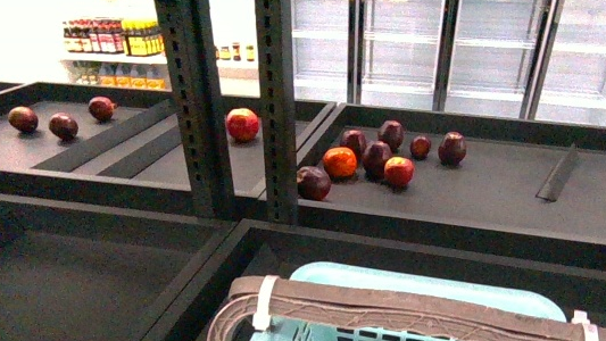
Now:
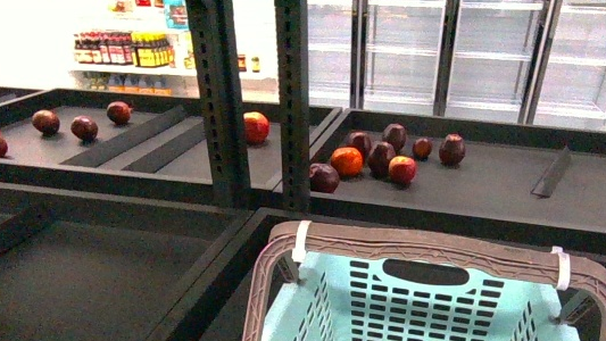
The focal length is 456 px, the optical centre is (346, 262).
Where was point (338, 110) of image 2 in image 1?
[331, 106]
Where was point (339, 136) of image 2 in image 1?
[332, 135]
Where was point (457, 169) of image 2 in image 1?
[458, 170]
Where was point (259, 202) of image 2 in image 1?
[243, 213]
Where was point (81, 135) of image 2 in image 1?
[60, 134]
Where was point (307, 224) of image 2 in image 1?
[272, 281]
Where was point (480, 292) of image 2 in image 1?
hidden
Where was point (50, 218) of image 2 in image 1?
[19, 229]
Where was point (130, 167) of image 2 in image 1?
[108, 171]
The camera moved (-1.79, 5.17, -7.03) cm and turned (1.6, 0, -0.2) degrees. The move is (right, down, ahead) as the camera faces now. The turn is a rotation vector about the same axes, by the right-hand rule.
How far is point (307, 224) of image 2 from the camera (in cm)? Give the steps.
Same point in image 1: (272, 281)
Lens distortion: small
Without the rotation = (272, 281) rotated by (-1.6, 0, 0.2) degrees = (272, 294)
Disparity in y = 294 - 224 = 70 px
Pixels from centre = 294 - 262 = 32 px
Depth = (focal length · move down - pixels from centre · move ahead) / disparity = (456 · 5.17 - 32 · (-7.03)) / 70 = (2357.52 - (-224.96)) / 70 = 2582.48 / 70 = 36.9 cm
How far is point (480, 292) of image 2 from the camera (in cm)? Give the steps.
Same point in image 1: hidden, so can't triangulate
Depth ≈ 55.5 cm
